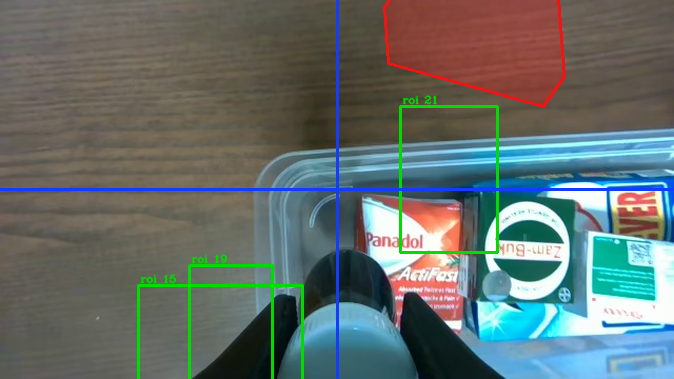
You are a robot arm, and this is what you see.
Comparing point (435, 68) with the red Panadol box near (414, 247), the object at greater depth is point (435, 68).
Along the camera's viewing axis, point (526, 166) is 0.252 metres out.
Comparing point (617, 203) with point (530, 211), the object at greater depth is point (617, 203).
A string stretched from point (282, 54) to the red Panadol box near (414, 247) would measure 0.170 metres.
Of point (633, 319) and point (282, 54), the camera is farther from point (282, 54).
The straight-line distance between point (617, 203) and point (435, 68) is 0.156 metres.
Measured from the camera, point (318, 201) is 0.250 metres away.
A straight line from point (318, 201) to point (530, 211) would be 0.137 metres long.
